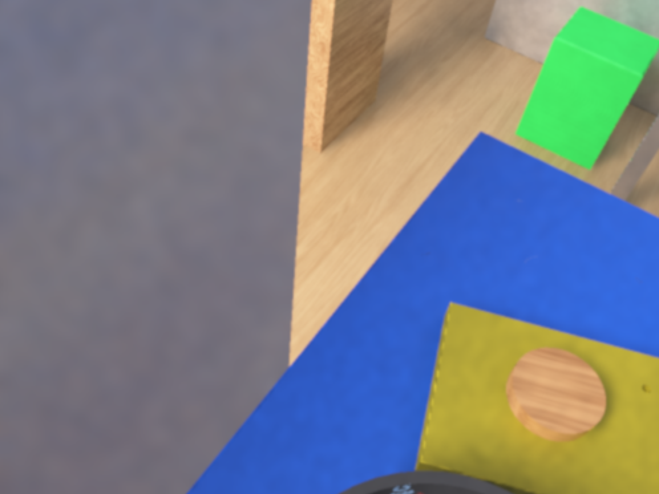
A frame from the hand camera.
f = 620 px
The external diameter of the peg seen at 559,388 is 4.3 centimeters.
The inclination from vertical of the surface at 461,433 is 90°.
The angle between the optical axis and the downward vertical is 41°.
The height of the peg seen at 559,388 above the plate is 0.9 centimeters.
